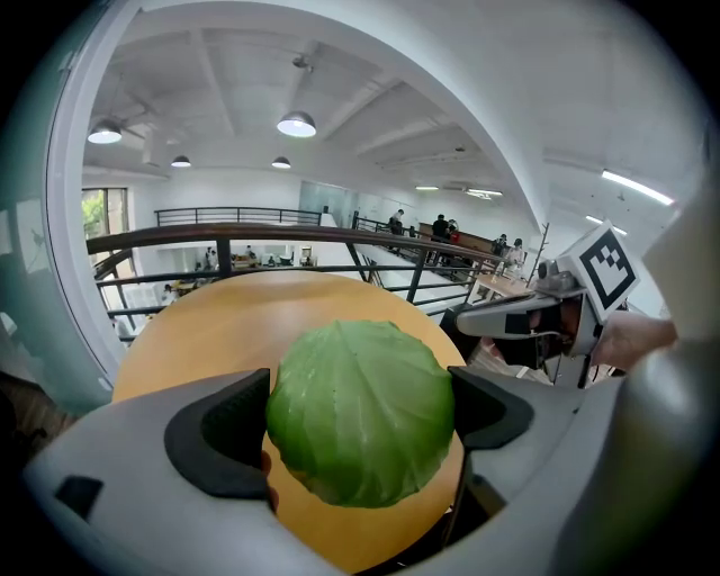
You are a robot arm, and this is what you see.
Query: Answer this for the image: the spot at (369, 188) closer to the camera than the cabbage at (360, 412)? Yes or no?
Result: No.
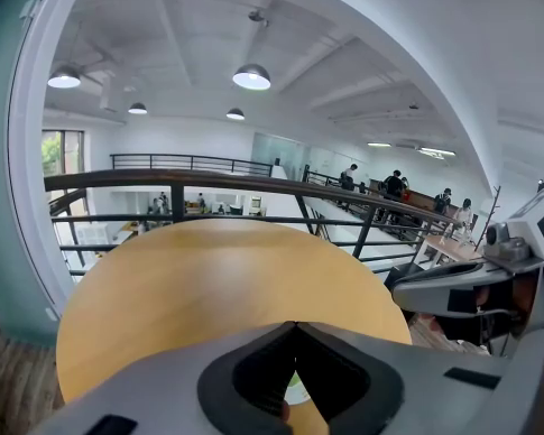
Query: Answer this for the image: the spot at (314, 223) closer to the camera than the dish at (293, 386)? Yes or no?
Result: No.
